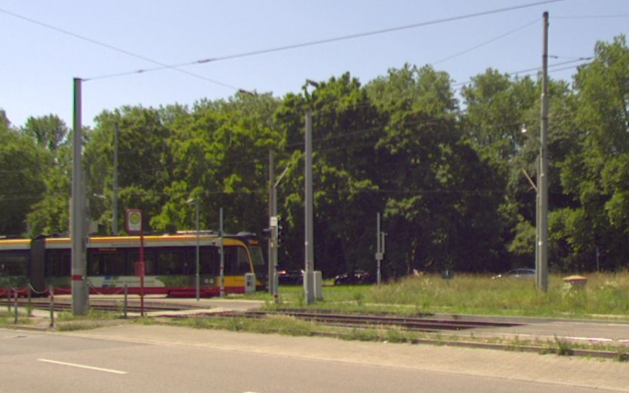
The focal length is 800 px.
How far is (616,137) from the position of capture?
72740mm

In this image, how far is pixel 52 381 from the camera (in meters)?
11.7

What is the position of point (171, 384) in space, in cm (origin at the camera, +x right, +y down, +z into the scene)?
(-197, 255, 1128)

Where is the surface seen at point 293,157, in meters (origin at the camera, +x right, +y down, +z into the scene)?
(-1.57, -3.02, 65.37)

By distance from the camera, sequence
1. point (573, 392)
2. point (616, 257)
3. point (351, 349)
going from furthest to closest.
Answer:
point (616, 257)
point (351, 349)
point (573, 392)

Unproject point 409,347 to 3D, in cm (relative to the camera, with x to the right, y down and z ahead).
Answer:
(188, 288, 1559)

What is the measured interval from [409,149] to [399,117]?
3.47m

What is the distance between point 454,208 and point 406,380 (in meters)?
48.5

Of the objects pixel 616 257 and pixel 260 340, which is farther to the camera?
pixel 616 257

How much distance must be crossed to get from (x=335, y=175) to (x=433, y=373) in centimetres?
4717

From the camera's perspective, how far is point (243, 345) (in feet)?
56.3

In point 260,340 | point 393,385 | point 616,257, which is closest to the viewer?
point 393,385

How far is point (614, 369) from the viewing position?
11.8 metres

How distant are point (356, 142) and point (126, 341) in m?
42.2

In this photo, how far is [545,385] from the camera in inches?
427

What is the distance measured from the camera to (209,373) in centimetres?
1281

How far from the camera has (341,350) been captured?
50.7 ft

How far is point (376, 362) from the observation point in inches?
542

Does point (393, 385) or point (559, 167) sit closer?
point (393, 385)

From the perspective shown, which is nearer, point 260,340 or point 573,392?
point 573,392

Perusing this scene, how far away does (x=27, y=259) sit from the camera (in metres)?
46.2

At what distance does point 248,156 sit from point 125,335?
45100mm

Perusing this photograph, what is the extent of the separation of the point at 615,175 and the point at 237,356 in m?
60.9
